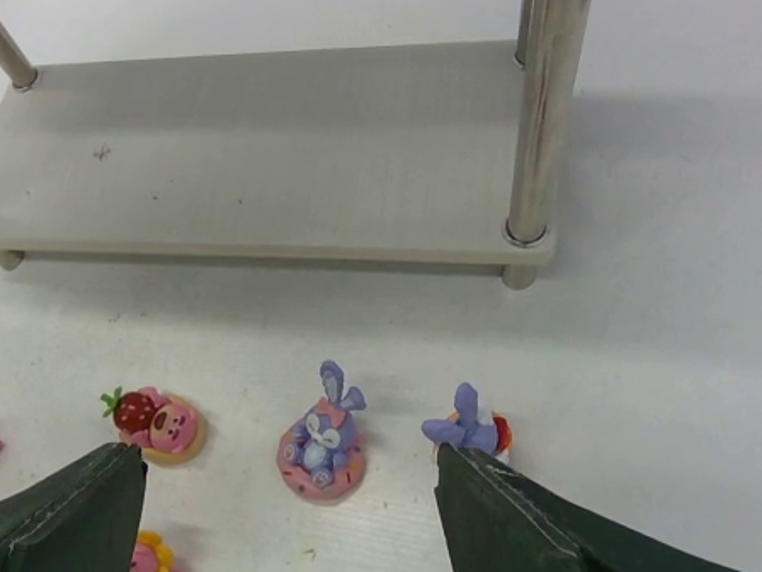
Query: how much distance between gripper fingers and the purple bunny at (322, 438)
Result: 30.9 cm
